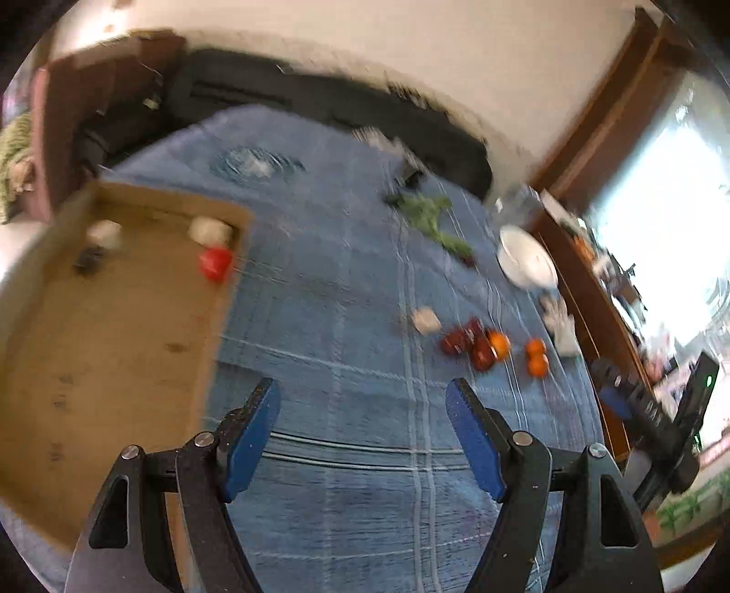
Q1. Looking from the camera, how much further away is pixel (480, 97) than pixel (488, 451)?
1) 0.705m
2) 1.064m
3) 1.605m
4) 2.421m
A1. 2

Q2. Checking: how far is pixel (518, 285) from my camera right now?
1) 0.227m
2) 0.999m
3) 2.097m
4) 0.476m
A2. 4

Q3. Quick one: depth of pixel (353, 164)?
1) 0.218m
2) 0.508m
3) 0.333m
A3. 2

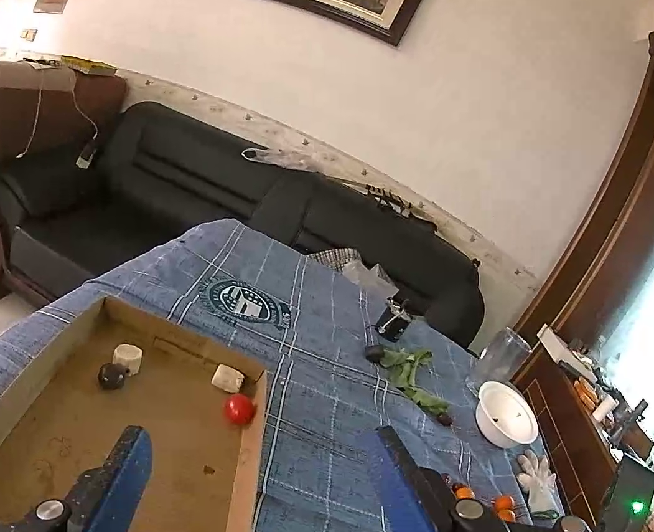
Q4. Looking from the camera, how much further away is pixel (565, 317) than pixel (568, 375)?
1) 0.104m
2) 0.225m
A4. 2

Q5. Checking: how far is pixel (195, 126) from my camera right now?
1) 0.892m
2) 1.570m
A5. 2

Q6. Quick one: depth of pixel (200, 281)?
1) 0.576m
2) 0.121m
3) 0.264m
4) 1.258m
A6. 1

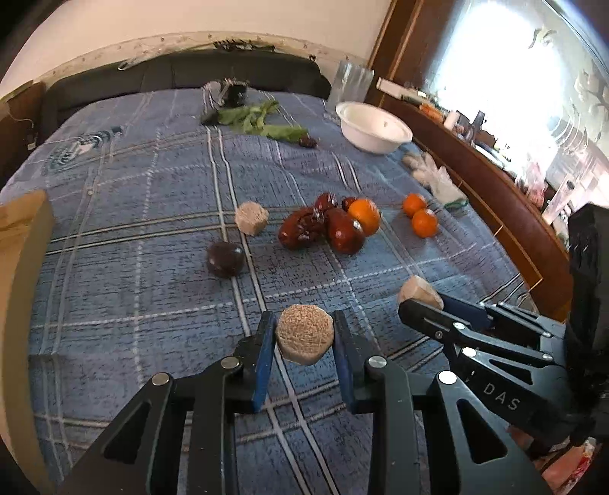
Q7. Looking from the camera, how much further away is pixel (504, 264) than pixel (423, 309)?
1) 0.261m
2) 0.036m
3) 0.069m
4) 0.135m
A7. 4

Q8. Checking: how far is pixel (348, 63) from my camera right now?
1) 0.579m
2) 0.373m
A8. 2

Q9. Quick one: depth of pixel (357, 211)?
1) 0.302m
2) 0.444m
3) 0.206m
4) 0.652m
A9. 3

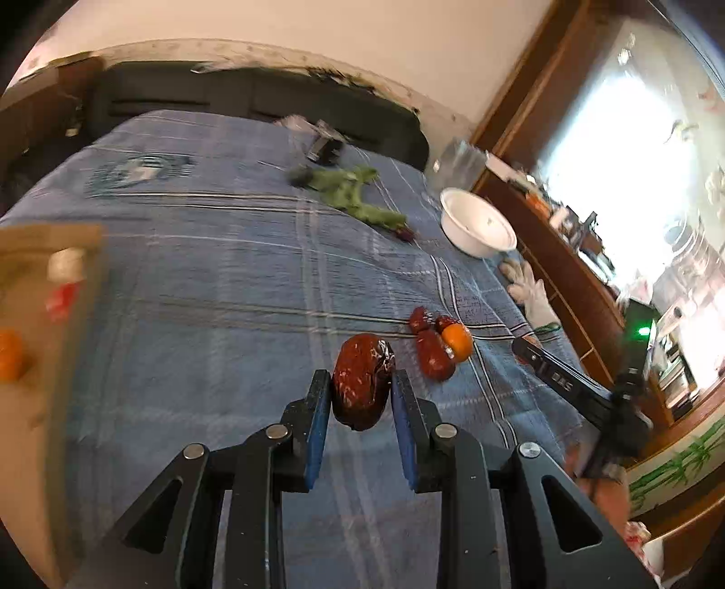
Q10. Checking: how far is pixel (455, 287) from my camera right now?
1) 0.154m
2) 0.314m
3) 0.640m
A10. 2

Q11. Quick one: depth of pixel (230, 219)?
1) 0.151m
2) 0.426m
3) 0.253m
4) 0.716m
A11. 3

